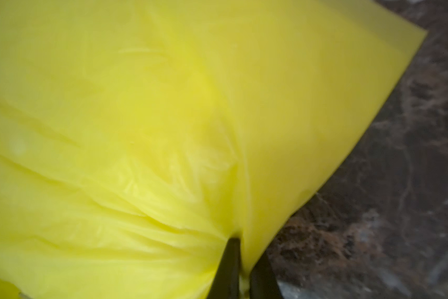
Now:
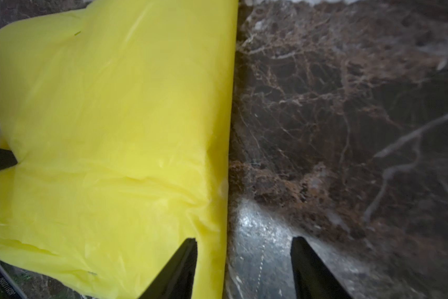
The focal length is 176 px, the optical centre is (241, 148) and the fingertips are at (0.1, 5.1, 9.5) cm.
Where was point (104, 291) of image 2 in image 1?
out of view
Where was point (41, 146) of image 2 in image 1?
out of view
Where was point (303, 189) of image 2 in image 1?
[348, 242]
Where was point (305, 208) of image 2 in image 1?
[350, 267]
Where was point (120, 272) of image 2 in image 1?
out of view
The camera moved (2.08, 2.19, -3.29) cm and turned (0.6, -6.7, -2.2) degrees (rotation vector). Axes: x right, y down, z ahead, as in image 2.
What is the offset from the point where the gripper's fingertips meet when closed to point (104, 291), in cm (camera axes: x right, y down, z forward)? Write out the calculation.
In image 1: out of view, so can't triangulate
Depth ≈ 17.4 cm
Right of the camera ≈ -13.6 cm
Down from the camera ≈ 13.2 cm
From the fingertips = (right, down, depth) - fingertips = (-13.6, 13.2, 17.4) - (0.1, 5.1, 9.5) = (-13.7, 8.1, 7.9) cm
Between the fingers? no
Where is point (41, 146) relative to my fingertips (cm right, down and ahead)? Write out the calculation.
In image 1: out of view, so can't triangulate
Depth ≈ 18.8 cm
Right of the camera = (x - centre x) · depth / focal length = (41 - 241) · 18.8 / 176 = -21.4 cm
Down from the camera = (y - centre y) · depth / focal length = (146 - 148) · 18.8 / 176 = -0.2 cm
From the fingertips = (right, down, depth) - fingertips = (-21.4, -0.2, 18.8) - (0.1, 5.1, 9.5) = (-21.5, -5.3, 9.3) cm
Between the fingers? no
